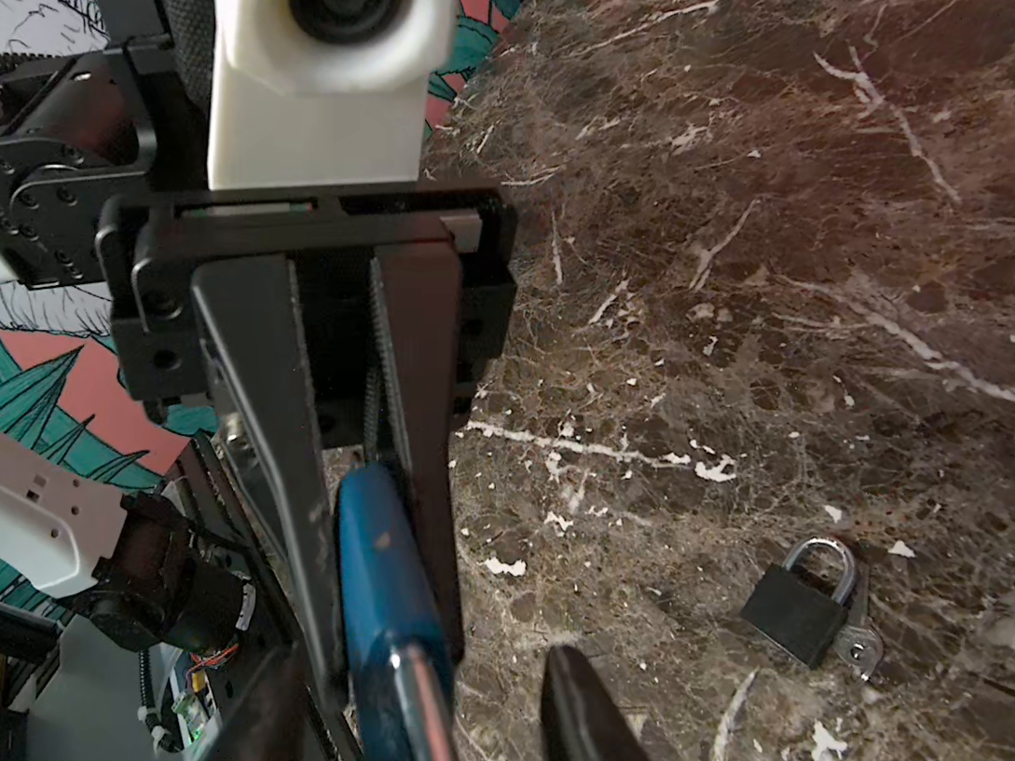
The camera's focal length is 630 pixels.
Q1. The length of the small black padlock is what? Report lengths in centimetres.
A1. 5.3

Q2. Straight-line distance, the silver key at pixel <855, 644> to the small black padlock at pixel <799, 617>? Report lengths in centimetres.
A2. 2.1

